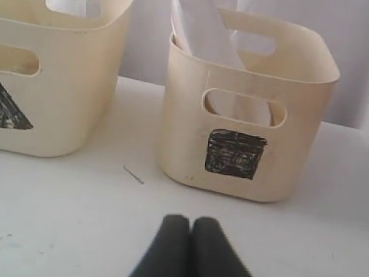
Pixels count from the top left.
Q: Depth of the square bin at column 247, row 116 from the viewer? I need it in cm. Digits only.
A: 48.1
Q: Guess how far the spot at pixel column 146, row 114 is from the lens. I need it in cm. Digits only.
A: 68.5
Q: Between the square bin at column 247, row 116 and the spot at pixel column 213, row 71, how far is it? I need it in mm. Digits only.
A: 65
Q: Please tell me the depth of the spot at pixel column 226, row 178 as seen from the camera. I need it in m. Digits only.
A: 0.516
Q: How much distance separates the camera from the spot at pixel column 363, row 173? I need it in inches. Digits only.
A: 24.8
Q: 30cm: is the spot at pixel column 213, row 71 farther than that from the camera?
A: Yes
